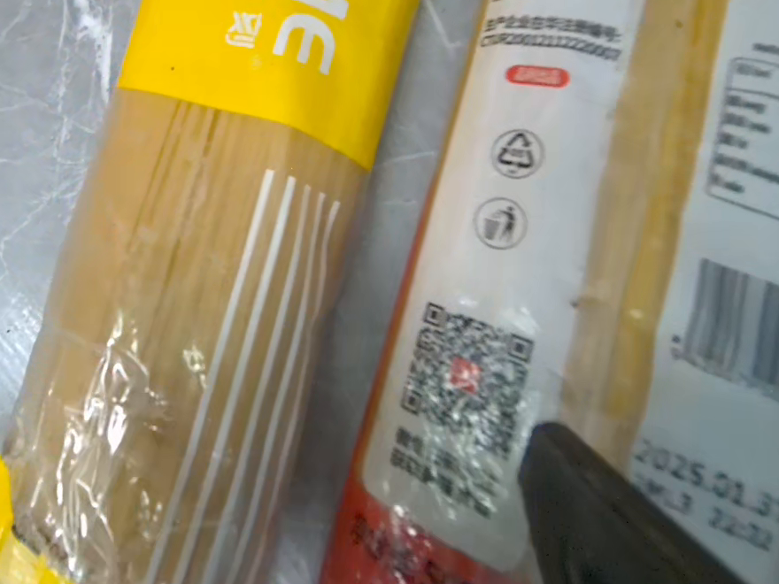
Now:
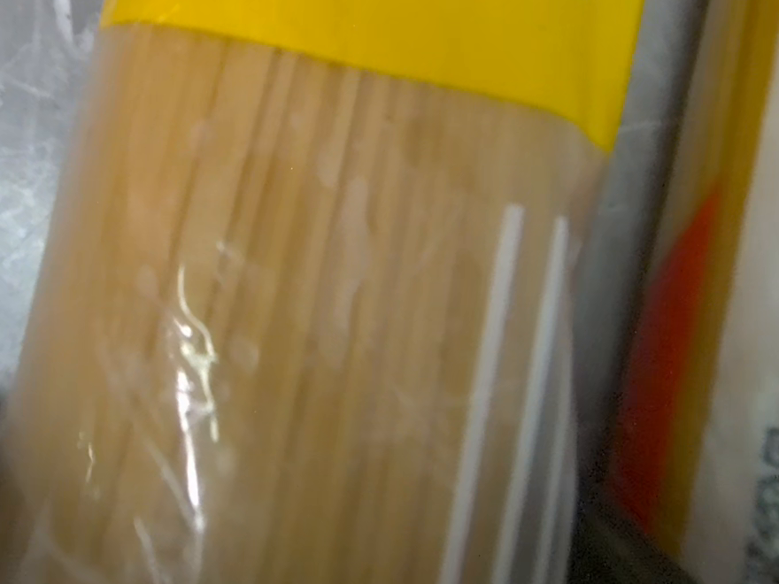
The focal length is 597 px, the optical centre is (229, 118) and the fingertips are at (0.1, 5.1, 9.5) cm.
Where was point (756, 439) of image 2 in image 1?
[422, 309]
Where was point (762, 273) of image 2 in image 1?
[439, 221]
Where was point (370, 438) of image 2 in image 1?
[199, 275]
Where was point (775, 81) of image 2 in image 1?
[459, 118]
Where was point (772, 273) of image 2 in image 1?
[441, 219]
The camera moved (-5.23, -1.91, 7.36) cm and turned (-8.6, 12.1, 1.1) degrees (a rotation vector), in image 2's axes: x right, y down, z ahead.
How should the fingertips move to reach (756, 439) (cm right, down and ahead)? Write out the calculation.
Match in image 1: (422, 309)
Lens distortion: small
With the camera's turn undone = (422, 309) rotated by (8.6, -12.1, -1.1) degrees = (288, 206)
Disparity in x = 288 − 756 = -468 px
Pixels from centre = 288 − 229 = 59 px
Depth = (focal length × move right − pixels from centre × move ahead) / disparity = (597 × (-5.23) − 59 × 7.36) / (-468) = (-3122.31 − 434.24) / (-468) = -3556.55 / (-468) = 7.6 cm
Right of the camera ≈ 6.7 cm
Down from the camera ≈ 3.8 cm
Offset = (right, down, depth) − fingertips = (6.7, 3.8, 7.6) − (0.1, 5.1, 9.5) = (6.6, -1.3, -1.9) cm
Between the fingers? no
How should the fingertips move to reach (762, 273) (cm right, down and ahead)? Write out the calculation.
Match in image 1: (439, 221)
Lens distortion: small
With the camera's turn undone = (439, 221) rotated by (8.6, -12.1, -1.1) degrees = (304, 125)
Disparity in x = 304 − 762 = -458 px
Pixels from centre = 304 − 229 = 75 px
Depth = (focal length × move right − pixels from centre × move ahead) / disparity = (597 × (-5.23) − 75 × 7.36) / (-458) = (-3122.31 − 552) / (-458) = -3674.31 / (-458) = 8.0 cm
Right of the camera = (x − centre x) × depth / focal length = (762 − 229) × 8.0 / 597 = 7.1 cm
Down from the camera = (y − centre y) × depth / focal length = (273 − 118) × 8.0 / 597 = 2.1 cm
Offset = (right, down, depth) − fingertips = (7.1, 2.1, 8.0) − (0.1, 5.1, 9.5) = (7.0, -3.0, -1.5) cm
Between the fingers? no
